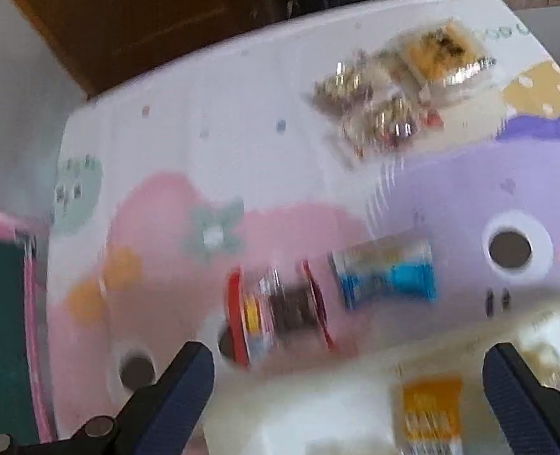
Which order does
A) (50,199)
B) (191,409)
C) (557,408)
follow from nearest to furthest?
(557,408)
(191,409)
(50,199)

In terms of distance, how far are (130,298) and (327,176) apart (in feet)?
0.750

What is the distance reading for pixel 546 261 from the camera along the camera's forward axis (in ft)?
0.911

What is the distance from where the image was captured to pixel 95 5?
3.884ft

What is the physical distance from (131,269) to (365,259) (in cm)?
23.7

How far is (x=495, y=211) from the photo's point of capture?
30.8 centimetres

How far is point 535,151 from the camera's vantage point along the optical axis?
12.57 inches

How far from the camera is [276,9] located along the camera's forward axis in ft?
4.510

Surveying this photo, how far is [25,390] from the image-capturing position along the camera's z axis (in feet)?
1.637

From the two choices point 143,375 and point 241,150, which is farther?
point 241,150

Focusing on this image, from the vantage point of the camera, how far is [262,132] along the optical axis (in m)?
0.409

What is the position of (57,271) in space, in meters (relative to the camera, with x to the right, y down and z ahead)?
(-0.270, 0.049, 0.416)

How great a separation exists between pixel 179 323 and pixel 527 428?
1.040 ft

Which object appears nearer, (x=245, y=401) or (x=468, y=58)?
(x=245, y=401)

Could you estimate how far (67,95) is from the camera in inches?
54.26

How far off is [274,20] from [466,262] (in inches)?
55.73

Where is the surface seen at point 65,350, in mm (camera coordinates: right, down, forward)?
(-241, 129, 371)
